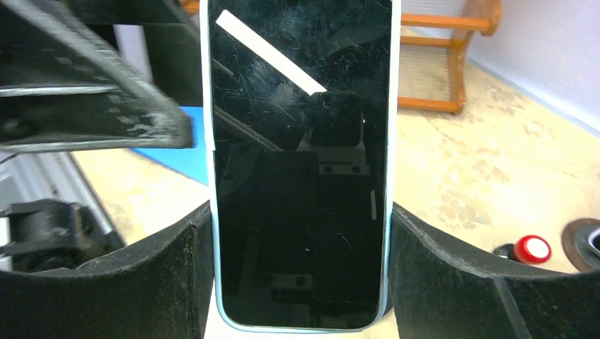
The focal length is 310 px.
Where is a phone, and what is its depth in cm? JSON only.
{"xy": [301, 56], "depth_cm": 11.1}
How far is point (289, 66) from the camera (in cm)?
11.2
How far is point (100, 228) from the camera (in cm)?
48.2
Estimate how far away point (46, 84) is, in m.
0.118
